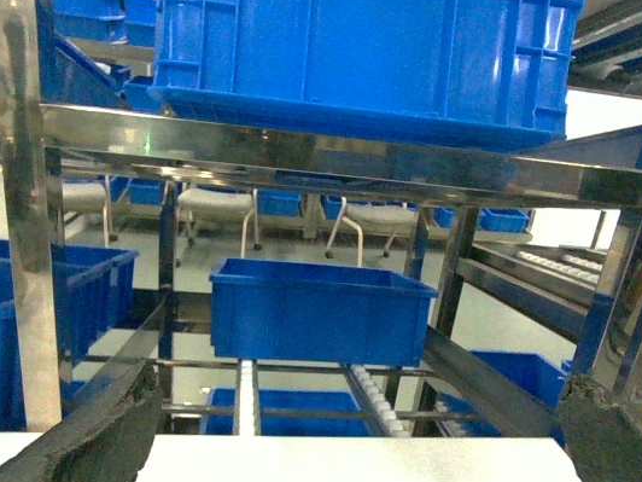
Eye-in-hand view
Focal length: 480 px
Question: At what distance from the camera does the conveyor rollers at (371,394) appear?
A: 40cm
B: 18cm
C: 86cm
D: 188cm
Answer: C

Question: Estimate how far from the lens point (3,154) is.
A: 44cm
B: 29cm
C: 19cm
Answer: A

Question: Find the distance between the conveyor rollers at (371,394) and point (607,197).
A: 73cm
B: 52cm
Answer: B

